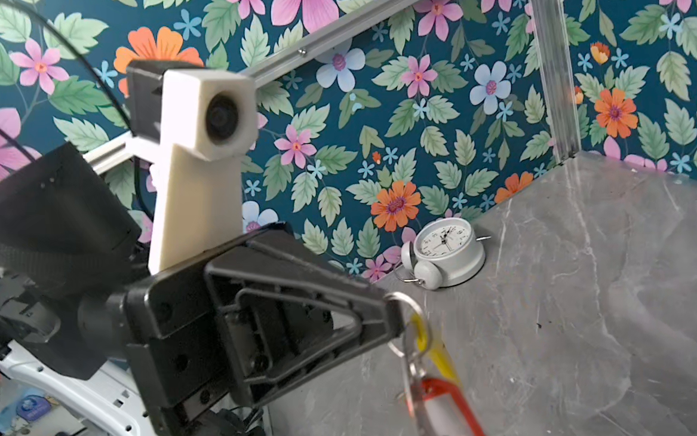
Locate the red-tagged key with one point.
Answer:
(449, 417)

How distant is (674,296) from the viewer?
46.6 centimetres

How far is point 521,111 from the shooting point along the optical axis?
0.81m

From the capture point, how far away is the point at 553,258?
596 mm

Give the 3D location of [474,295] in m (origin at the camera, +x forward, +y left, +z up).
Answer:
(0.606, -0.194, -0.112)

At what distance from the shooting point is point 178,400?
16.4cm

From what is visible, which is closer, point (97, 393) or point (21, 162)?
point (97, 393)

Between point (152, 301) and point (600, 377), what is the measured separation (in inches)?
18.34

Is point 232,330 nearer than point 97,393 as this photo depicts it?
Yes

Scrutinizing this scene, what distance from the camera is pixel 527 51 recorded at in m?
0.77

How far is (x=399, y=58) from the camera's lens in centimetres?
70.6

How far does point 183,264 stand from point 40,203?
0.09 m

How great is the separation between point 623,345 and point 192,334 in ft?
1.57

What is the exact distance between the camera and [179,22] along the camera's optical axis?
0.60 meters

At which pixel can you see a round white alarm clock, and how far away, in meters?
(447,249), 0.647 meters

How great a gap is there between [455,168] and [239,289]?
70.0 cm

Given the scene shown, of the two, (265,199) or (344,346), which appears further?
(265,199)

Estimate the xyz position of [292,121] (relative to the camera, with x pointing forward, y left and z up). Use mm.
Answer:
(687, 91, 151)

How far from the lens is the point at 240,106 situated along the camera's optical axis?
0.573 ft
